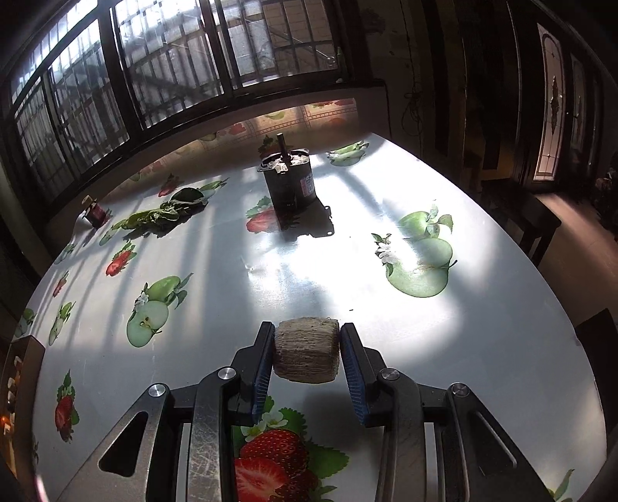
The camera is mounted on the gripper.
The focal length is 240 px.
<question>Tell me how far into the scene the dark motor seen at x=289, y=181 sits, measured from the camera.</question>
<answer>10.1 in</answer>
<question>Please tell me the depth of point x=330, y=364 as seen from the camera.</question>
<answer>3.9 in</answer>
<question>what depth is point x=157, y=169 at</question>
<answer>19.6 in</answer>
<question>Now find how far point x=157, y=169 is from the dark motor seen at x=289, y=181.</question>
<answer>18.6 in</answer>
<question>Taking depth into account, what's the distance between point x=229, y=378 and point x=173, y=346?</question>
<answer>5.4 in</answer>
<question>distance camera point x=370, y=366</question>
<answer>3.2 in</answer>
